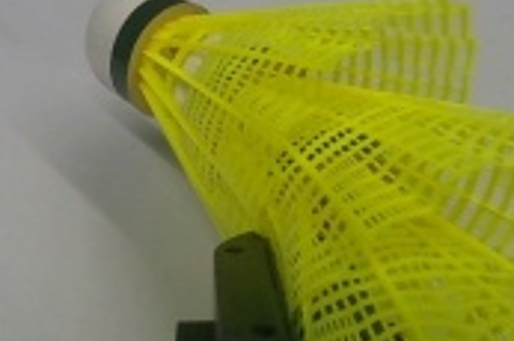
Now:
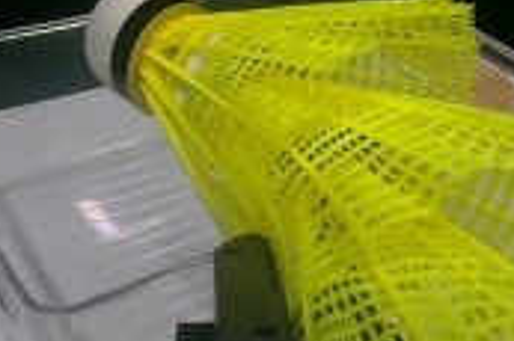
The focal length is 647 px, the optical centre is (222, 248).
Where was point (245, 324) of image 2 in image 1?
on the gripper
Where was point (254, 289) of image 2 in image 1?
on the gripper
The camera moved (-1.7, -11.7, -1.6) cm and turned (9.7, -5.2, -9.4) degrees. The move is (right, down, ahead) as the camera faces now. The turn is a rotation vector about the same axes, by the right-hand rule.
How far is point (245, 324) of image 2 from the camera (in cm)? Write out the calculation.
In image 1: it moves with the camera, so can't triangulate
Depth by eye ≈ 8.1 cm
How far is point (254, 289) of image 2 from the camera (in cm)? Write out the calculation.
In image 1: it moves with the camera, so can't triangulate
Depth by eye ≈ 8.8 cm
